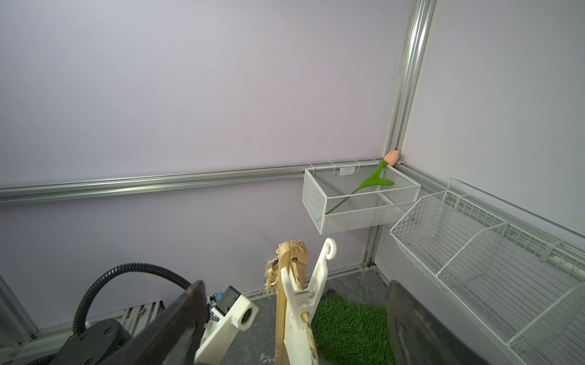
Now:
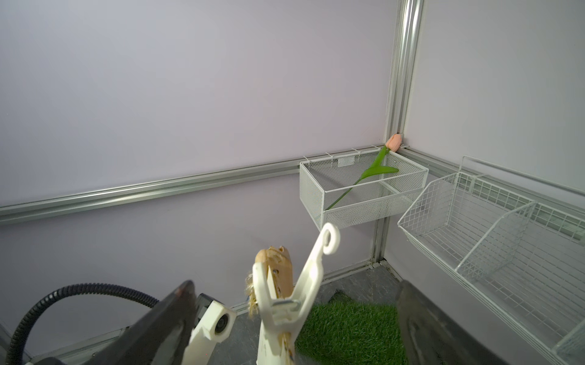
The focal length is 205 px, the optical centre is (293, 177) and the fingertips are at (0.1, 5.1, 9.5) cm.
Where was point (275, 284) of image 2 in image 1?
[294, 274]
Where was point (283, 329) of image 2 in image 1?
[304, 310]
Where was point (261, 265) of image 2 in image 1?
[286, 255]
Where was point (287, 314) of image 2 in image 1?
[306, 300]
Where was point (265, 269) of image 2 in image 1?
[288, 259]
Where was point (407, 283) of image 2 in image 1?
[396, 283]
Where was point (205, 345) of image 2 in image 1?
[230, 332]
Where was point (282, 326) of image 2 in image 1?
[303, 308]
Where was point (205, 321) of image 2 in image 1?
[233, 311]
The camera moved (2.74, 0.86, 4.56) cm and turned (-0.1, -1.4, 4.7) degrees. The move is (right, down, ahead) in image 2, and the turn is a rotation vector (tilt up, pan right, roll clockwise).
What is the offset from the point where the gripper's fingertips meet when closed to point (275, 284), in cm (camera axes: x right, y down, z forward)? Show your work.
Same point in image 1: (294, 274)
Lens distortion: small
With the camera's turn undone = (294, 274) rotated by (0.1, 1.4, -4.7) degrees = (307, 273)
Shift in x = 307 - 275 = 32 px
Pixels from centre = 307 - 293 = 14 px
Depth = (focal length * move right - pixels from centre * move ahead) / shift = (205 * 2.74 - 14 * 4.56) / 32 = (561.7 - 63.84) / 32 = 497.86 / 32 = 15.6 cm
Right of the camera: about -1.4 cm
Down from the camera: about 7.6 cm
Offset = (right, down, depth) - fingertips = (-1.4, 7.6, 15.6) - (0.1, 5.1, 9.5) = (-1.5, 2.5, 6.1) cm
Is that point where the fingertips would close? no
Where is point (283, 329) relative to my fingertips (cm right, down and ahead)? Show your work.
Same point in image 1: (304, 310)
Lens distortion: small
With the camera's turn undone = (304, 310) rotated by (0.1, 1.4, -4.7) degrees = (320, 308)
Shift in x = 320 - 283 = 37 px
Pixels from centre = 320 - 293 = 27 px
Depth = (focal length * move right - pixels from centre * move ahead) / shift = (205 * 2.74 - 27 * 4.56) / 37 = (561.7 - 123.12) / 37 = 438.58 / 37 = 11.9 cm
Right of the camera: about -0.6 cm
Down from the camera: about 8.2 cm
Offset = (right, down, depth) - fingertips = (-0.6, 8.2, 11.9) - (0.1, 5.1, 9.5) = (-0.7, 3.1, 2.4) cm
Is that point where the fingertips would close? no
